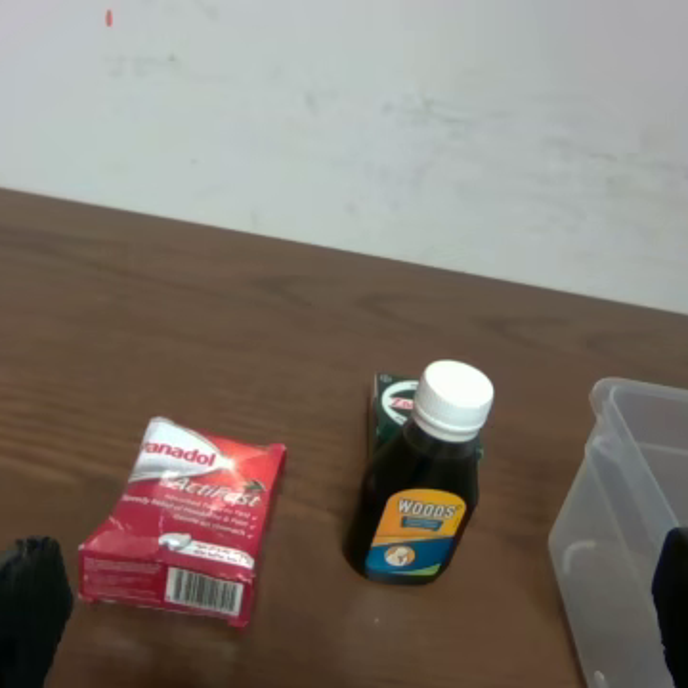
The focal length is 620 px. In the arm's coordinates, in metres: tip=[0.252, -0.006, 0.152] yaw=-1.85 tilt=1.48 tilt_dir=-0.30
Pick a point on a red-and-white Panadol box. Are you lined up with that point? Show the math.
Red-and-white Panadol box: at (171, 553)
Spot straight below the gripper: below the picture
Error right in the picture: about -0.041 m
Error up in the picture: about 0.104 m
Picture right, in the arm's axes = (cos(yaw), sin(yaw)) = (cos(-1.85), sin(-1.85)) = (-0.276, -0.961)
Picture up, in the arm's axes = (-sin(yaw), cos(yaw)) = (0.961, -0.276)
Move = error right * picture right + error up * picture up = -0.041 * (-0.276, -0.961) + 0.104 * (0.961, -0.276) = (0.111, 0.011) m
New position = tip + move = (0.252, -0.006) + (0.111, 0.011) = (0.363, 0.005) m
Length of the move = sqrt(0.111^2 + 0.011^2) = 0.112 m
Lined up (within 0.02 m)? 0.112 >= 0.02, so no
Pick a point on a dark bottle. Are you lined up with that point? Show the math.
Dark bottle: at (421, 478)
Spot straight below the gripper: below the picture
Error right in the picture: about 0.054 m
Error up in the picture: about 0.129 m
Picture right, in the arm's axes = (cos(yaw), sin(yaw)) = (cos(-1.85), sin(-1.85)) = (-0.276, -0.961)
Picture up, in the arm's axes = (-sin(yaw), cos(yaw)) = (0.961, -0.276)
Move = error right * picture right + error up * picture up = 0.054 * (-0.276, -0.961) + 0.129 * (0.961, -0.276) = (0.109, -0.087) m
New position = tip + move = (0.252, -0.006) + (0.109, -0.087) = (0.361, -0.093) m
Length of the move = sqrt(0.109^2 + (-0.087)^2) = 0.139 m
Lined up (within 0.02 m)? 0.139 >= 0.02, so no
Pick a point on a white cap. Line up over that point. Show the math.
White cap: at (453, 394)
Spot straight below the gripper: below the picture
Error right in the picture: about 0.057 m
Error up in the picture: about 0.136 m
Picture right, in the arm's axes = (cos(yaw), sin(yaw)) = (cos(-1.85), sin(-1.85)) = (-0.276, -0.961)
Picture up, in the arm's axes = (-sin(yaw), cos(yaw)) = (0.961, -0.276)
Move = error right * picture right + error up * picture up = 0.057 * (-0.276, -0.961) + 0.136 * (0.961, -0.276) = (0.115, -0.092) m
New position = tip + move = (0.252, -0.006) + (0.115, -0.092) = (0.367, -0.098) m
Length of the move = sqrt(0.115^2 + (-0.092)^2) = 0.147 m
Lined up before moving (within 0.02 m)? 0.147 >= 0.02, so no
